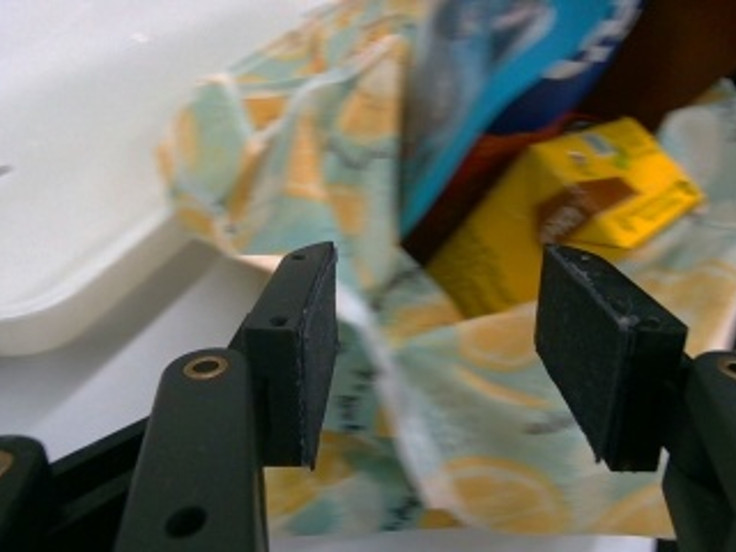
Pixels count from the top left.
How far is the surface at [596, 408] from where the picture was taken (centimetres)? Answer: 8.0 cm
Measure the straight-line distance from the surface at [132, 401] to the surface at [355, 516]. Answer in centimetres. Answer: 8.3 cm
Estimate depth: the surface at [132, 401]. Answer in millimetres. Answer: 169 mm
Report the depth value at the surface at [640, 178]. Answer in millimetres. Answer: 155 mm
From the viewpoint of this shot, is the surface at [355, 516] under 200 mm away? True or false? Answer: True
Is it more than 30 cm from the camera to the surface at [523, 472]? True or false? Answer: False
